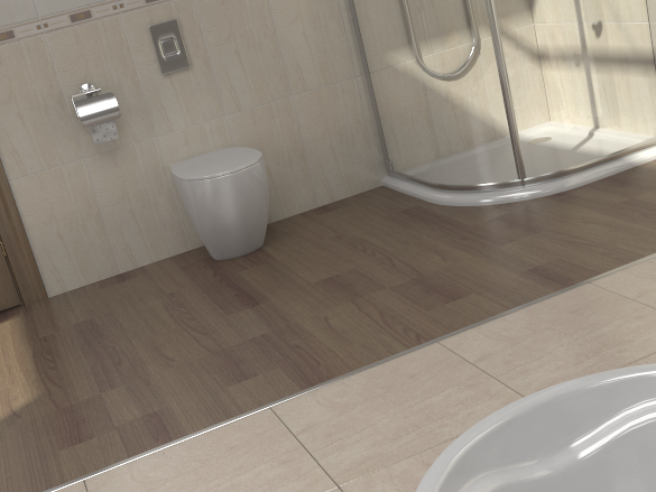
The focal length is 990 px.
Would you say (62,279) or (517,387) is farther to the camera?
(62,279)

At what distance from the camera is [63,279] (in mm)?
4040

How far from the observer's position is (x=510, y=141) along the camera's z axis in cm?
374

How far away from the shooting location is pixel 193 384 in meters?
2.85

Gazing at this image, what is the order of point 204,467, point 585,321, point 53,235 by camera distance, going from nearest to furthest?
1. point 204,467
2. point 585,321
3. point 53,235

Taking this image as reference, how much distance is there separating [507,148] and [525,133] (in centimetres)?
9

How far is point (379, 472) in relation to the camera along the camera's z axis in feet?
7.10

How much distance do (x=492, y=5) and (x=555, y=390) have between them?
1767 mm

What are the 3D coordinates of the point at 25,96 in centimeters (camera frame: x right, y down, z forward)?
(-117, -58, 385)

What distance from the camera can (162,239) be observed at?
4.15 meters

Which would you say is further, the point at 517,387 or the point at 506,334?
the point at 506,334

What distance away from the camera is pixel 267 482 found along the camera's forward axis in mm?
2232

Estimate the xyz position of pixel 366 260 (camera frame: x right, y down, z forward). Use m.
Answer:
(0.14, 0.05, 3.54)

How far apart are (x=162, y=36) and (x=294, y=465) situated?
2248 mm

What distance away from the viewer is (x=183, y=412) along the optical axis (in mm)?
2686

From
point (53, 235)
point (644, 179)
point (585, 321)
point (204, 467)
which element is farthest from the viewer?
point (53, 235)

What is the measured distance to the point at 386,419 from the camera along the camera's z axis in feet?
7.81

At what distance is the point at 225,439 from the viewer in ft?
8.13

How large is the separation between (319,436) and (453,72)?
1812 mm

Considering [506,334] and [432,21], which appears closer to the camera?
[506,334]

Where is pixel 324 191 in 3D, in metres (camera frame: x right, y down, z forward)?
(-0.02, -0.24, 4.37)

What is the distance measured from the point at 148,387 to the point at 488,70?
5.64ft

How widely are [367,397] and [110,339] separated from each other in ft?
3.98
